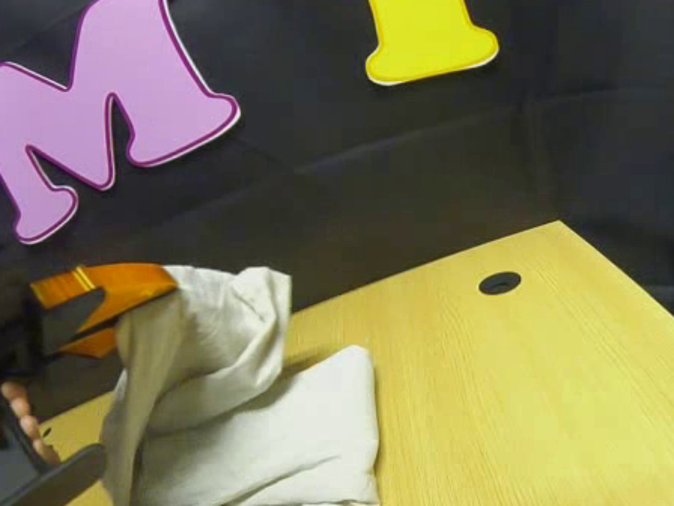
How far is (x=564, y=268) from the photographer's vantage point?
0.546 m

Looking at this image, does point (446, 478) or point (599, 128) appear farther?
point (599, 128)

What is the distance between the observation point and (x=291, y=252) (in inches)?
27.26

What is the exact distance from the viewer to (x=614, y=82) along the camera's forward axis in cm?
53.9

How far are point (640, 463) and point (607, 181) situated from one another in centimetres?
48.7

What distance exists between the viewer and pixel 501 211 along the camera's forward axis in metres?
0.672

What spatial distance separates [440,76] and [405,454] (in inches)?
19.51

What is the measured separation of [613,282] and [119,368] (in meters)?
0.811

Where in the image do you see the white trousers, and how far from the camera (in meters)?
[248, 423], 0.457 meters

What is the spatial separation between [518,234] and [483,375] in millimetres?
337

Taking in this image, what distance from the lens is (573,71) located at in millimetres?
550

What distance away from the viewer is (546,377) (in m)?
0.386

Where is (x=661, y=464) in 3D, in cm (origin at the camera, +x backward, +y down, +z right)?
(-24.3, 15.5, 21.9)

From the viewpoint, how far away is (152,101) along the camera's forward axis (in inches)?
22.16

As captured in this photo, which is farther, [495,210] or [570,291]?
[495,210]

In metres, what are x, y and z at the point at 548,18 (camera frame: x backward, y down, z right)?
(-0.519, -0.364, 0.239)

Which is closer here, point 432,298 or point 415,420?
point 415,420

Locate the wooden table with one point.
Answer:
(528, 417)

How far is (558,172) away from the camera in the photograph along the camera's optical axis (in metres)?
0.635
